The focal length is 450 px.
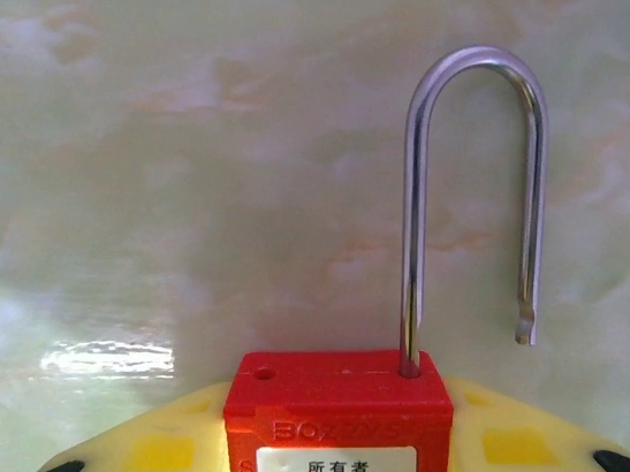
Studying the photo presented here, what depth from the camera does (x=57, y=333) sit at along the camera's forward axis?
9.2cm

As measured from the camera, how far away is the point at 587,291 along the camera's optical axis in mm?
93

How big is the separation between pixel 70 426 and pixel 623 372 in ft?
0.40

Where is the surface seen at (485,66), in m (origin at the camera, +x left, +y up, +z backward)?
(-0.031, 0.031, -0.081)

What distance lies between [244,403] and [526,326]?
0.199 ft

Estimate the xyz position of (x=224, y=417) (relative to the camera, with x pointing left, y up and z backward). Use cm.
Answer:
(1.5, -3.0, -7.4)

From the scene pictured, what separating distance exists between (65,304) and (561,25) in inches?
4.31

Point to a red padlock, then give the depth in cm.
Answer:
[338,415], 6.9 cm

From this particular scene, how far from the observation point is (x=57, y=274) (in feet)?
0.29

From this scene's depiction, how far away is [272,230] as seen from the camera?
88mm

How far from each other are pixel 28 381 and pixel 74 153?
49mm

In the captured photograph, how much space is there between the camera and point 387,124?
84 mm

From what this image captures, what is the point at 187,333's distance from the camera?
0.09 metres

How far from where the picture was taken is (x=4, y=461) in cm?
9.8

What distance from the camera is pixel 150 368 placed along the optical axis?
0.09 meters
